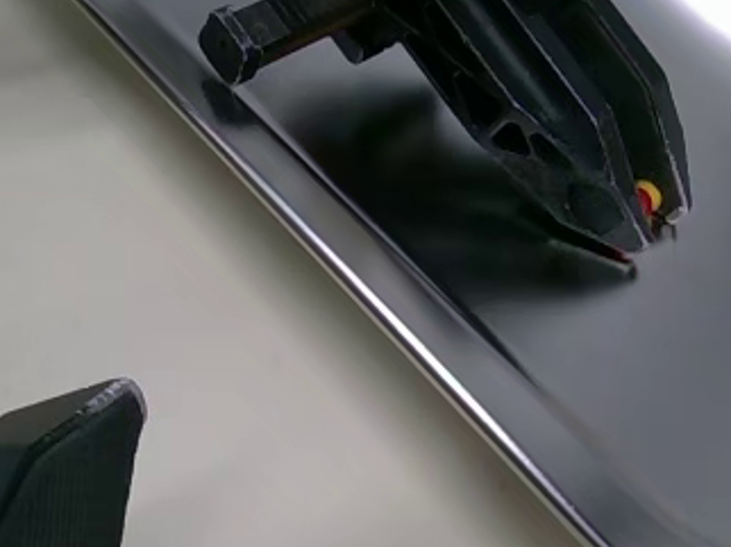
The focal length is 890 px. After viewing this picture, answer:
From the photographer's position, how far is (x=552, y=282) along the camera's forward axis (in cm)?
18.7

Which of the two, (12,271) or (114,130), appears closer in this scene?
(12,271)

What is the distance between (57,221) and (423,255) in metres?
0.08

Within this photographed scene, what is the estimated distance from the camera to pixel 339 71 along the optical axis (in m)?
0.23

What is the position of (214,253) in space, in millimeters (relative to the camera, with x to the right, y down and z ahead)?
(-31, -4, 183)

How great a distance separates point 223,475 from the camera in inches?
5.84

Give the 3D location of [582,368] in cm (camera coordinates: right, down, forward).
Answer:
(4.2, 1.9, 17.1)

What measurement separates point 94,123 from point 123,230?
36mm

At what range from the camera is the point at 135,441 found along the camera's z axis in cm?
10.0

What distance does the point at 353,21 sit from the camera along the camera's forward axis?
18.9cm

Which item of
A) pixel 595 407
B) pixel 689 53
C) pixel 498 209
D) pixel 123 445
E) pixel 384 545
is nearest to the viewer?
pixel 123 445

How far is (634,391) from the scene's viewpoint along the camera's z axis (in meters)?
0.17

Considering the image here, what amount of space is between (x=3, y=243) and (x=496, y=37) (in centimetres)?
10.7

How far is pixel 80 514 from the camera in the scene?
8.1 centimetres

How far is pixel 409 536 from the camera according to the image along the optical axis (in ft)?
0.47

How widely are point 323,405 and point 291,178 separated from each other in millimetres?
45

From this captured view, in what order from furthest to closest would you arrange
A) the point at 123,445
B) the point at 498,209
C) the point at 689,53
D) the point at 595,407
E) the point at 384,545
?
the point at 689,53 > the point at 498,209 > the point at 595,407 > the point at 384,545 > the point at 123,445

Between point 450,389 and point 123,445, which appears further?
point 450,389

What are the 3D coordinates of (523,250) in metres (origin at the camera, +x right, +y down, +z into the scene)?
(0.034, -0.005, 0.193)

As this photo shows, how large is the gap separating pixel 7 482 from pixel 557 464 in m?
0.09

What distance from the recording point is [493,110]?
182mm
